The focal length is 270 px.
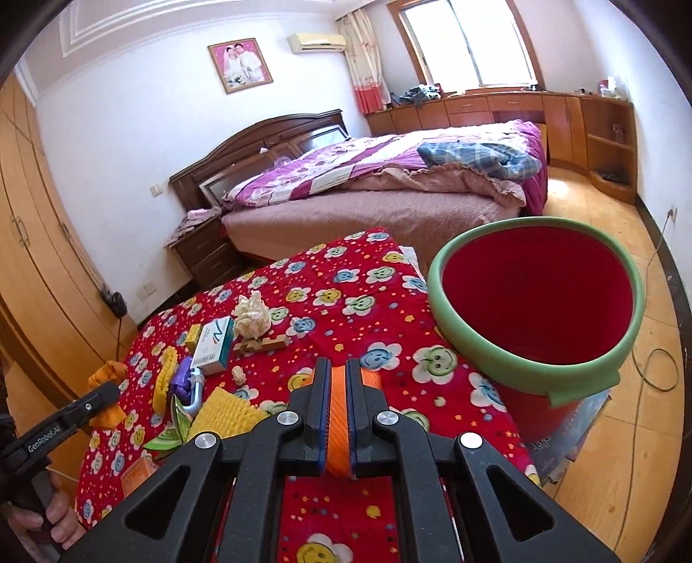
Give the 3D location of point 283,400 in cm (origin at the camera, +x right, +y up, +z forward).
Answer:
(-5.2, -9.5, 22.9)

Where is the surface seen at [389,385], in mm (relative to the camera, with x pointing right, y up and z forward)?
(39, -71, 205)

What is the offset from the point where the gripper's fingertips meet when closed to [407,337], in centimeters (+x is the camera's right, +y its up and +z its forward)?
(5.9, -0.1, 10.5)

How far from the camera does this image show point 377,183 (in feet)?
3.139

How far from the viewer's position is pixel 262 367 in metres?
0.277

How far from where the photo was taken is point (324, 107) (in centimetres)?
257.3

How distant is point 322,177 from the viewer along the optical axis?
123.1 centimetres

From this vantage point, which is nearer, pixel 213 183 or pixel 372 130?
pixel 213 183

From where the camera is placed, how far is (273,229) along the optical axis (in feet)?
4.411

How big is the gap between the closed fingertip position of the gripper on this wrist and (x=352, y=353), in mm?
121

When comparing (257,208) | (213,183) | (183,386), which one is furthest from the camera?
(213,183)

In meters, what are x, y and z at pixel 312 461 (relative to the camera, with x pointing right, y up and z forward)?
(-0.008, -0.046, 0.064)

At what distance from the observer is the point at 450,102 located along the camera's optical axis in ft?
7.175

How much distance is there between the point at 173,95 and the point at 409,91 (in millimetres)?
2593

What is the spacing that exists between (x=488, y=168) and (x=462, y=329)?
62.2 centimetres

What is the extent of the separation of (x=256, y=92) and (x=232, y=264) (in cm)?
178.1

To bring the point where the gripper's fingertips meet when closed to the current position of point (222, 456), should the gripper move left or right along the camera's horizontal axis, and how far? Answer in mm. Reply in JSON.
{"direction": "left", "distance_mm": 34}

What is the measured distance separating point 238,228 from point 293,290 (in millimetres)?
1497

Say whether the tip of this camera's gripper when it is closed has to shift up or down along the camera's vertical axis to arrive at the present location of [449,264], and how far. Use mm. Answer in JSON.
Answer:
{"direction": "up", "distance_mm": 73}

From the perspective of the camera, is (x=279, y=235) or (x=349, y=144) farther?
(x=349, y=144)

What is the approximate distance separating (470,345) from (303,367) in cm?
15.6

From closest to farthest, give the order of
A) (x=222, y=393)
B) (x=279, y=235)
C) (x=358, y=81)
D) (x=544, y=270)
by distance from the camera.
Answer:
(x=222, y=393) → (x=544, y=270) → (x=279, y=235) → (x=358, y=81)

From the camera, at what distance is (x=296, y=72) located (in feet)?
7.154

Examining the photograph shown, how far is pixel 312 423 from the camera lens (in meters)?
0.074

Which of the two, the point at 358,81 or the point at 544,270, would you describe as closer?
the point at 544,270

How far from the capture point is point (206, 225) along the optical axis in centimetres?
176.8

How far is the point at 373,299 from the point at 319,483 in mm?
200
